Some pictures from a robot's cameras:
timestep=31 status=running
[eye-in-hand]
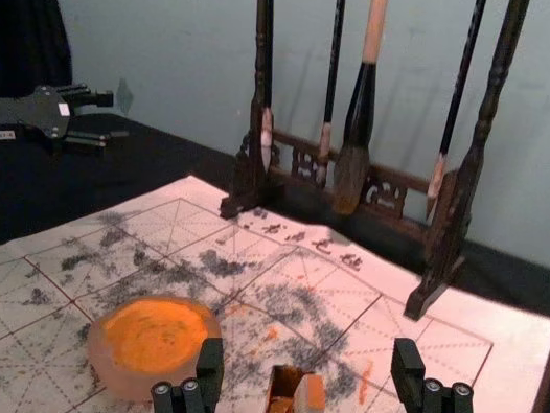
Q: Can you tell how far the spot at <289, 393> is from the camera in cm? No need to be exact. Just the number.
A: 25
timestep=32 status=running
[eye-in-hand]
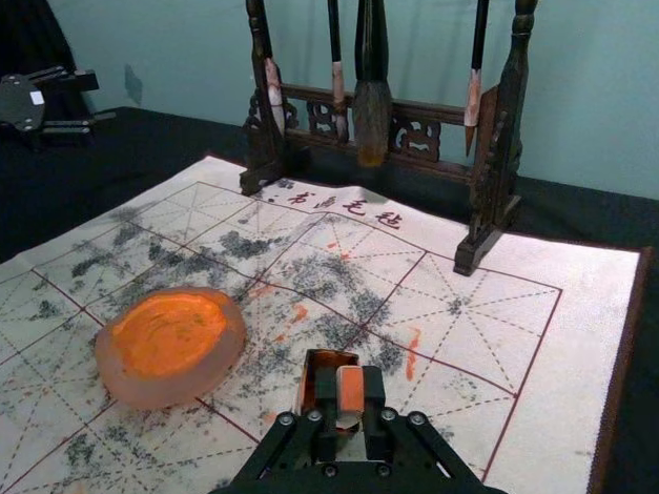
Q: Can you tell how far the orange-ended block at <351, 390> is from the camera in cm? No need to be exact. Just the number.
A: 15
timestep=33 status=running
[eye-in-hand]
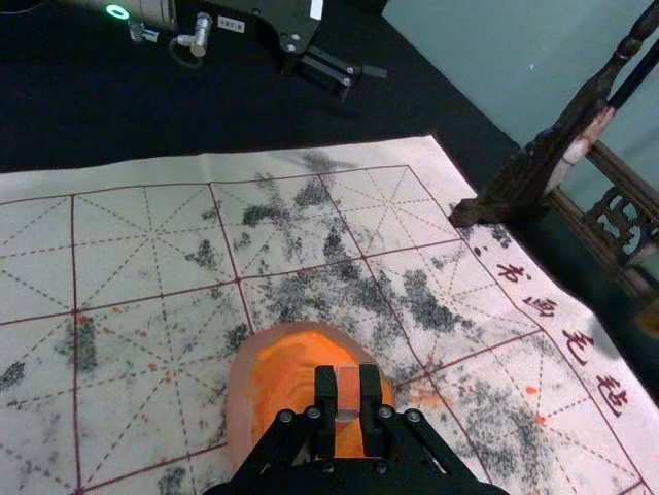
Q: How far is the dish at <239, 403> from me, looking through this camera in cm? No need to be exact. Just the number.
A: 21
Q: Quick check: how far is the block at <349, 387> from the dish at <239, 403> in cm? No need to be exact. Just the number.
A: 9
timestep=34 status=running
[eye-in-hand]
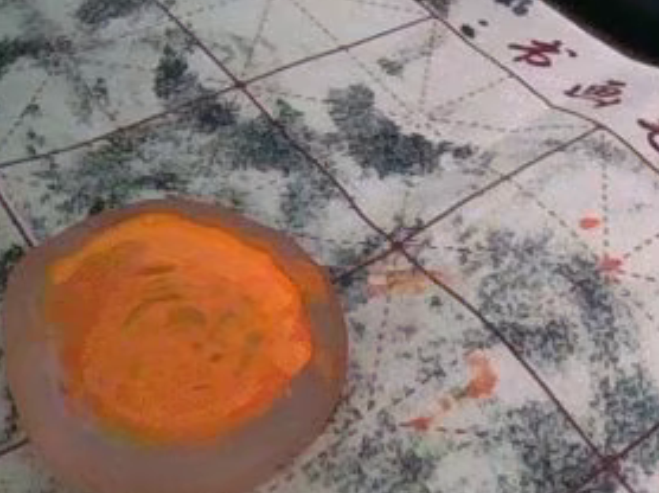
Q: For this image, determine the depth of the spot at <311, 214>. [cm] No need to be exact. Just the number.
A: 32
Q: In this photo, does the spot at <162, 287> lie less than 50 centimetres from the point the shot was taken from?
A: yes
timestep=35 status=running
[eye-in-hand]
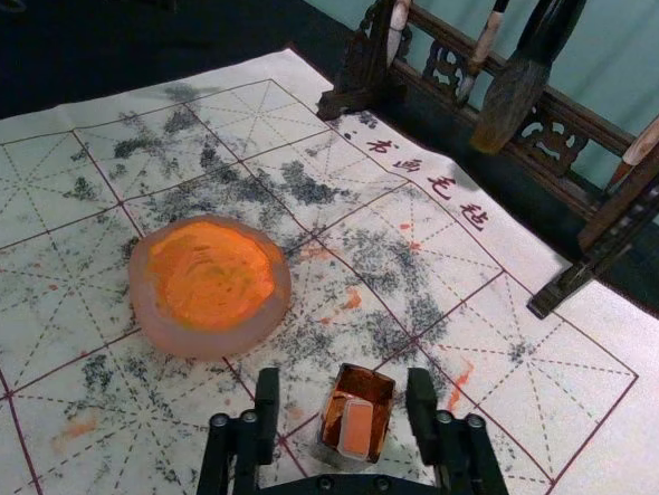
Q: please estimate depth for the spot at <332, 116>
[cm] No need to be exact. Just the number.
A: 41
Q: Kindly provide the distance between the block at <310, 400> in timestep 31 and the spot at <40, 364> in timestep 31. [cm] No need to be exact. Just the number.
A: 22
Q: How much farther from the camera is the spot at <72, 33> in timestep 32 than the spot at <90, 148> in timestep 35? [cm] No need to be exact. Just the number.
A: 47
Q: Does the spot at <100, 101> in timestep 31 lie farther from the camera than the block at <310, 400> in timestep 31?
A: yes
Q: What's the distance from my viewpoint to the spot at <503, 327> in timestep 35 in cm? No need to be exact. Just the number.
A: 28
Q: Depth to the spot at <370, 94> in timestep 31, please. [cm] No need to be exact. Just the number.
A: 36
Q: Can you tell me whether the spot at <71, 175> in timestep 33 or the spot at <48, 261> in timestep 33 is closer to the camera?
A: spot at <48, 261> in timestep 33
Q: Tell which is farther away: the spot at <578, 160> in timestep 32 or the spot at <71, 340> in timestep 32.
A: spot at <578, 160> in timestep 32
